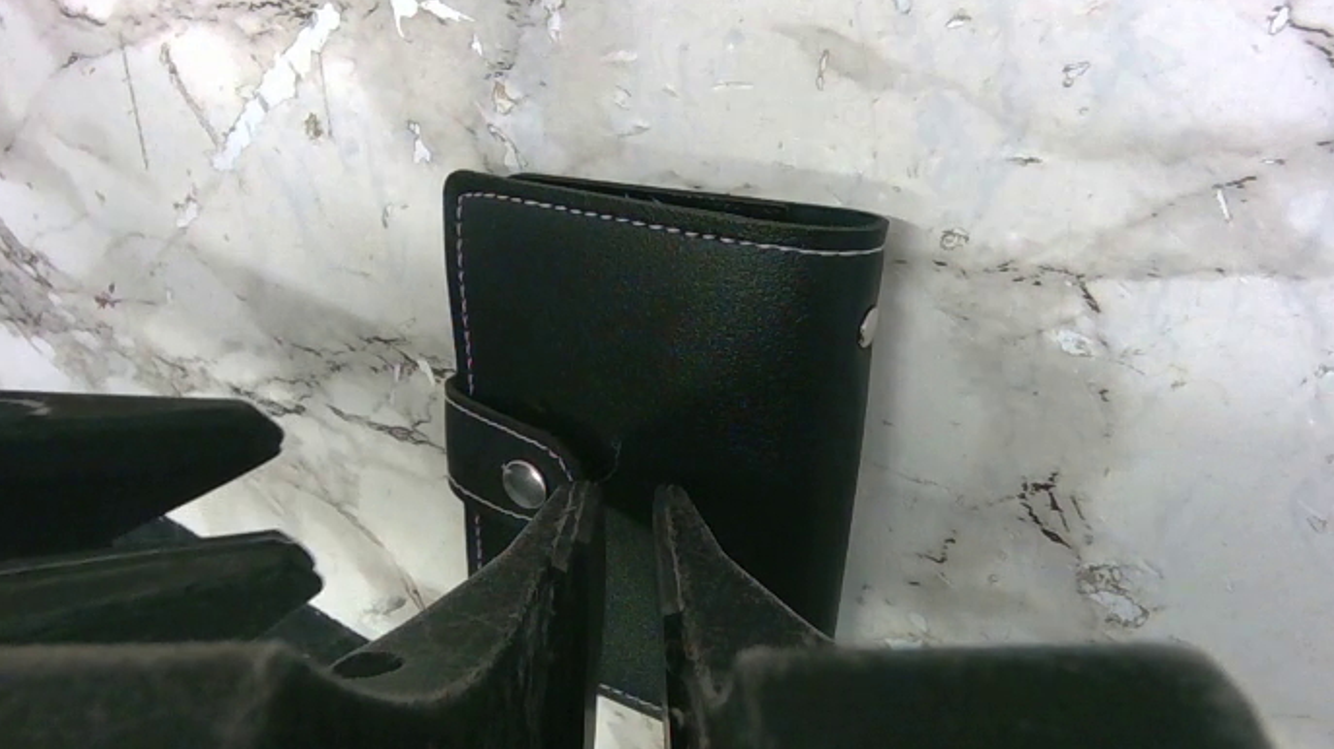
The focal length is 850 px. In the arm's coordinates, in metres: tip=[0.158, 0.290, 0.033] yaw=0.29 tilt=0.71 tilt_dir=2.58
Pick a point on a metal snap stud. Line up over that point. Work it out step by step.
Metal snap stud: at (523, 480)
Where the gripper would land: (638, 494)
Gap right in the image ≈ -0.021 m
Gap up in the image ≈ 0.000 m
Image right, in the arm's axes = (cos(yaw), sin(yaw)) = (cos(0.29), sin(0.29)) = (0.958, 0.286)
Image up, in the arm's axes = (-sin(yaw), cos(yaw)) = (-0.286, 0.958)
Move = gap right × image right + gap up × image up = -0.021 × (0.958, 0.286) + 0.000 × (-0.286, 0.958) = (-0.020, -0.006) m
Goal = tip + move = (0.158, 0.290) + (-0.020, -0.006) = (0.138, 0.284) m
Distance to move = √((-0.020)² + (-0.006)²) = 0.021 m
Already lined up (within 0.02 m)? 0.021 ≥ 0.02, so no
